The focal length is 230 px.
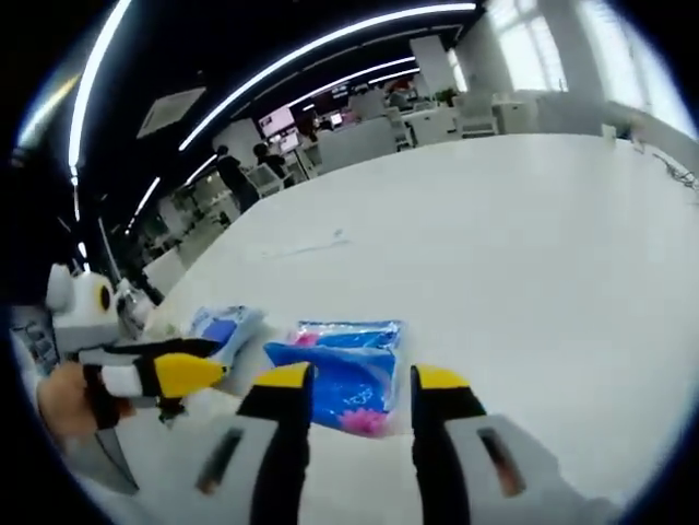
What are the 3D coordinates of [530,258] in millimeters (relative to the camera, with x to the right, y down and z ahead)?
(199, -8, 213)

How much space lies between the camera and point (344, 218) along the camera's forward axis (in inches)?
18.84

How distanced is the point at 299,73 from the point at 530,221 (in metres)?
5.714

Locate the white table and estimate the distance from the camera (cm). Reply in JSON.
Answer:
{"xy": [525, 241], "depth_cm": 23.6}

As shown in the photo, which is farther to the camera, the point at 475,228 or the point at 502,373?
the point at 475,228

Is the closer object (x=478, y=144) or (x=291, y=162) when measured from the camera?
(x=478, y=144)

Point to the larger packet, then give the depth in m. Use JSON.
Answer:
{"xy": [217, 325], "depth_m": 0.310}

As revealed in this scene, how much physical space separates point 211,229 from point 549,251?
563.2 centimetres

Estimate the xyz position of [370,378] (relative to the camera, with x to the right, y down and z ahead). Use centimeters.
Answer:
(0.9, 9.1, 16.8)

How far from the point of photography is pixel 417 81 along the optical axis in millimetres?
3756

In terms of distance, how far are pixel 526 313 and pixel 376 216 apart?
32.5 centimetres

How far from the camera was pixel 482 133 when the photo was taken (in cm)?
218.9

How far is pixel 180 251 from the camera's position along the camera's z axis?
13.374 ft

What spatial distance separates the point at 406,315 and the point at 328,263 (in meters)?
0.175

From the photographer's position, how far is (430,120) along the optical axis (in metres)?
2.351

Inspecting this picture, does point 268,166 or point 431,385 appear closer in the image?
point 431,385

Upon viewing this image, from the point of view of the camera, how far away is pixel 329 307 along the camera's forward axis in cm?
28.0

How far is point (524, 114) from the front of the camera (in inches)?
69.30

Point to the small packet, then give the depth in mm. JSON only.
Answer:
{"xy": [339, 366], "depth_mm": 186}

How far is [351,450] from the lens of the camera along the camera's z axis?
0.137 m
